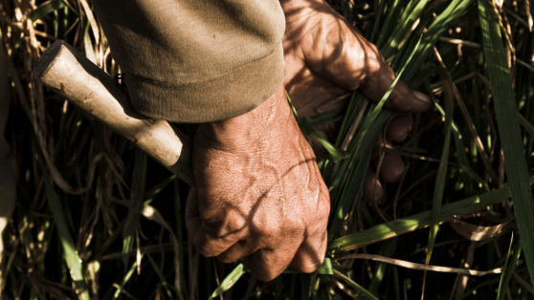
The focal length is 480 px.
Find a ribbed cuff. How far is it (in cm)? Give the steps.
Position in the image: (209, 92)
Opposite edges: (134, 107), (283, 78)
Size in the image = sqrt((283 - 134)^2 + (107 - 78)^2) = 152 px
Actual size: about 10.2 cm
Distance from the camera = focal length * actual size / size in the image = 480 * 10.2 / 152 = 32.2 cm
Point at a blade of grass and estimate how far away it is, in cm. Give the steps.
Position in the image: (442, 165)
Opposite edges: (423, 289), (448, 74)
Size in the image = sqrt((448 - 423)^2 + (289 - 74)^2) = 216 px
Actual size: about 17.2 cm
Distance from the camera = focal length * actual size / size in the image = 480 * 17.2 / 216 = 38.2 cm
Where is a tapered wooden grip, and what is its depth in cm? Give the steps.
Position in the image: (112, 107)
Opposite edges: (43, 53), (192, 174)
Size in the image = sqrt((192 - 43)^2 + (174 - 53)^2) = 192 px
Actual size: about 12.8 cm
Distance from the camera = focal length * actual size / size in the image = 480 * 12.8 / 192 = 32.0 cm
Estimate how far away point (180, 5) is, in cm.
28.2
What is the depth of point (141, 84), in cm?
31.6
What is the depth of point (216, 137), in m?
0.356
